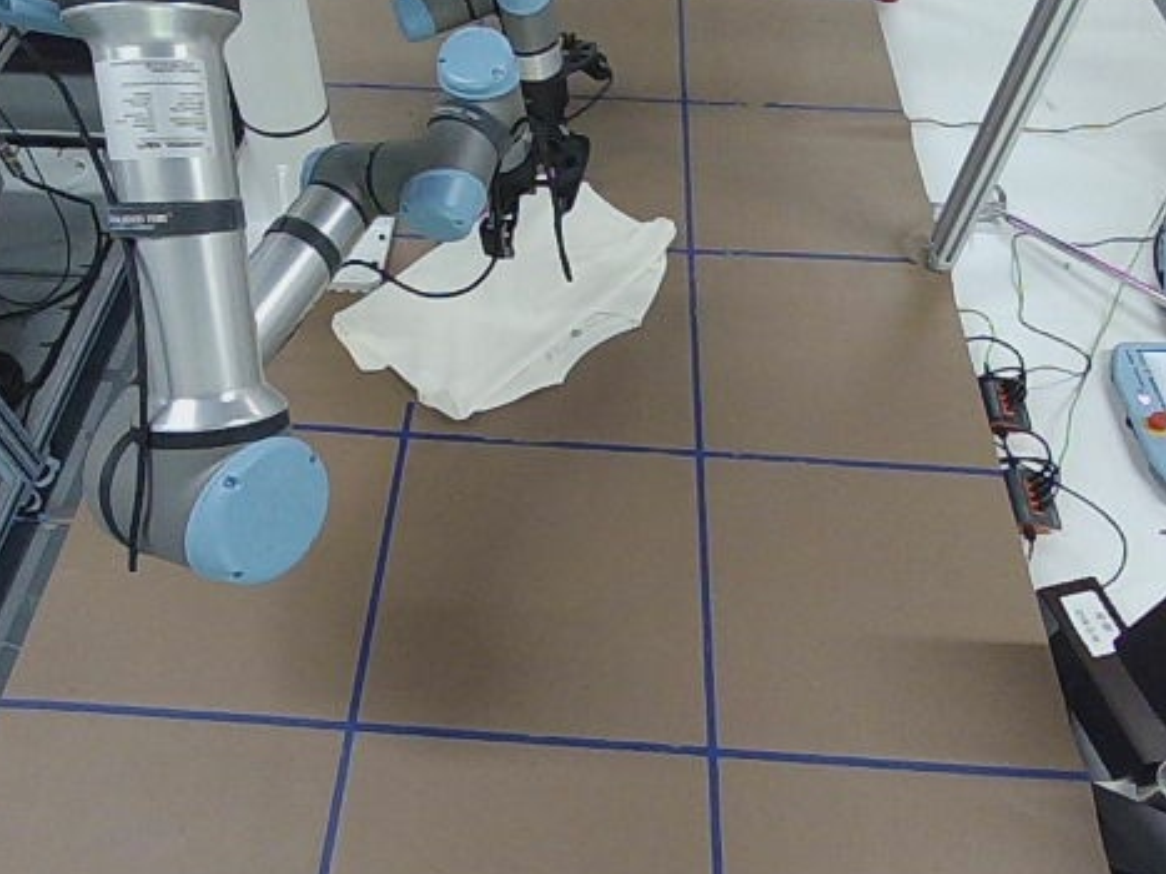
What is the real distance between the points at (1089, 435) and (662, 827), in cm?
92.5
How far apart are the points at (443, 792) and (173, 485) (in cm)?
48.3
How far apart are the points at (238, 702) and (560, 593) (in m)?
0.39
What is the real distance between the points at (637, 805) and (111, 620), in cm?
64.5
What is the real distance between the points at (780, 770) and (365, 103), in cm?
134.4
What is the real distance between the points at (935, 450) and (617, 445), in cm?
42.6
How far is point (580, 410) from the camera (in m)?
1.28
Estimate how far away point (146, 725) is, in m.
1.02
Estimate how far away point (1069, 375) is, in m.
1.45
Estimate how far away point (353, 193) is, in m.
0.93
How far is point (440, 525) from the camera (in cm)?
116.7
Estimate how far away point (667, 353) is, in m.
1.34
